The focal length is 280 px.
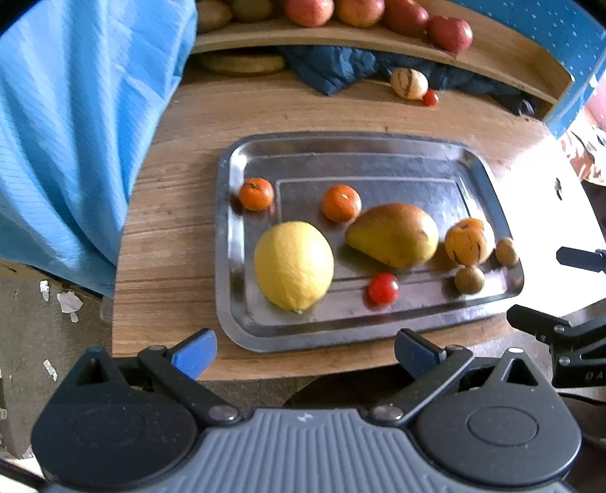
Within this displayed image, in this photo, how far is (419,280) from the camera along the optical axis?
236mm

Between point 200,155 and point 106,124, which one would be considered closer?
point 106,124

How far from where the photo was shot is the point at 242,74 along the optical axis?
1.021 ft

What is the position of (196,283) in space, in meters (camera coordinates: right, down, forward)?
(-0.092, 0.017, 0.221)

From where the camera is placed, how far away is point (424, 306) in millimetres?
228

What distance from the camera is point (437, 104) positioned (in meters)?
0.326

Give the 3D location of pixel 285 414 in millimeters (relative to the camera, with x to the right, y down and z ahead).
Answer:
(-5, 36, 60)

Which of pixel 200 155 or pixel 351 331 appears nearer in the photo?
pixel 351 331

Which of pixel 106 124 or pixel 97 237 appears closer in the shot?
pixel 106 124

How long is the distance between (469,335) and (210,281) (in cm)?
23.5

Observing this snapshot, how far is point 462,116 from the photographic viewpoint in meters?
0.323

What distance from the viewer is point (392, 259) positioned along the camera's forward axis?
0.681 ft

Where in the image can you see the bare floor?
(49, 334)

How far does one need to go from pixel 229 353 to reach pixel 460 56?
48.4 centimetres

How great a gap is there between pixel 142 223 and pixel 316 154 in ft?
0.610

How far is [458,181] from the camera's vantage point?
278 millimetres

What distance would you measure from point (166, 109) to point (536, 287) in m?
0.504

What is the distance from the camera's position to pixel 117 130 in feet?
0.728
